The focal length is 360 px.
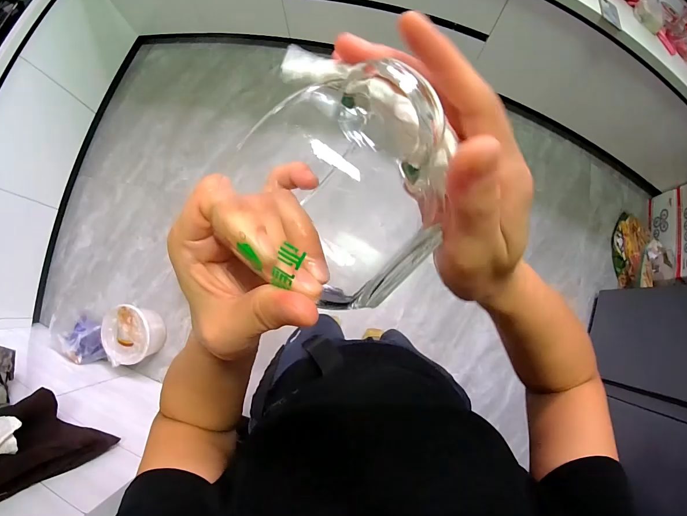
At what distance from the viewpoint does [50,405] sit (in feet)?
1.907

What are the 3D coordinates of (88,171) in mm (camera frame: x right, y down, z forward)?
(-1264, -489, 1422)

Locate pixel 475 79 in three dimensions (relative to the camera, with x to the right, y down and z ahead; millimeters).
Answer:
(51, -68, 115)

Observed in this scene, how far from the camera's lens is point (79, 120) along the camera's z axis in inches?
48.92

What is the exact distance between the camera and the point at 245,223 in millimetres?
142

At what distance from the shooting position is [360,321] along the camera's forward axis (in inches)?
52.39

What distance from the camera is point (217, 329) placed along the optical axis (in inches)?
6.23

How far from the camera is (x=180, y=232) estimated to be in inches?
6.12

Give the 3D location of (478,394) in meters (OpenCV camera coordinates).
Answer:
(0.581, 0.546, 1.328)

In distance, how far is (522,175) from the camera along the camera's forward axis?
131mm

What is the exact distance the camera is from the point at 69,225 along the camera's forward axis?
1.355 meters

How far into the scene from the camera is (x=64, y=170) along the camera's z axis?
125.5cm

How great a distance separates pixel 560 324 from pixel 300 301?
0.672 feet
